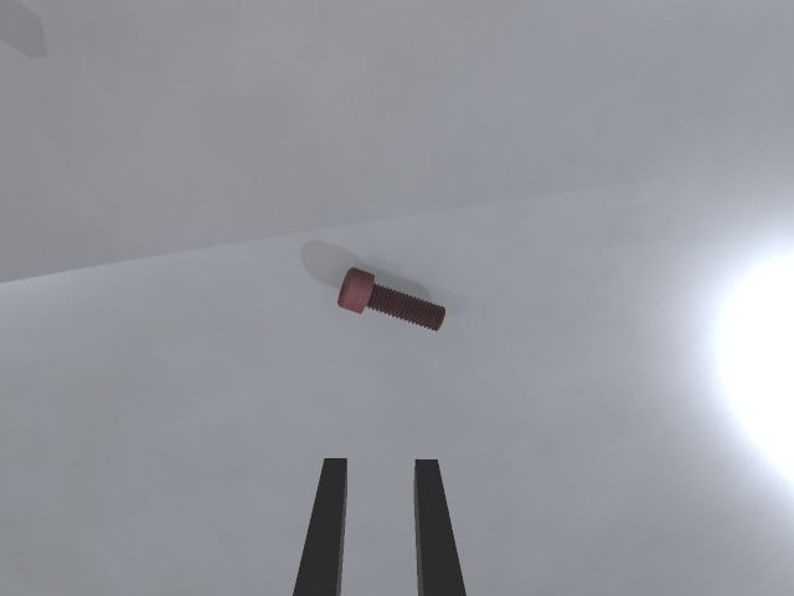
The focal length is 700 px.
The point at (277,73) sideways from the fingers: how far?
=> 1.3 in left to line up with the point at (277,73).
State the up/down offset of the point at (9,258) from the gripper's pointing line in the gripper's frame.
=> Target offset 0.5 in up.
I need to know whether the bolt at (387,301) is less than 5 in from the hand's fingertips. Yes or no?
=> Yes.
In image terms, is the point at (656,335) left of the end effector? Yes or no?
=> No.
